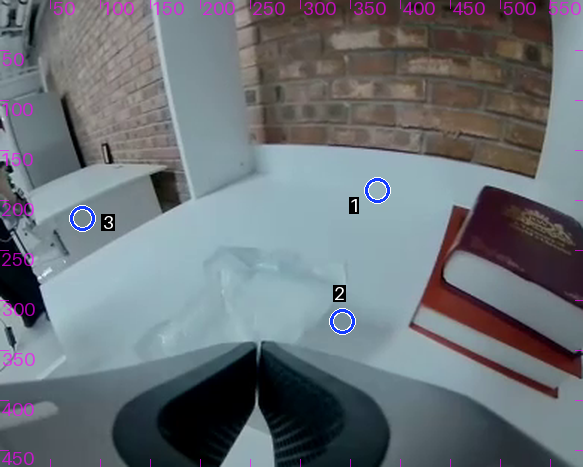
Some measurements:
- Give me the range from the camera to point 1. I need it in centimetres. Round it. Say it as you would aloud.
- Forty-nine centimetres
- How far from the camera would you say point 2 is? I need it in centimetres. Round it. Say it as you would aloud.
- Twenty-one centimetres
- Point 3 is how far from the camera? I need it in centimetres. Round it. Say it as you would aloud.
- Sixty-five centimetres
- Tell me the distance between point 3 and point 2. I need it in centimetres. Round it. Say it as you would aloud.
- Ninety-seven centimetres
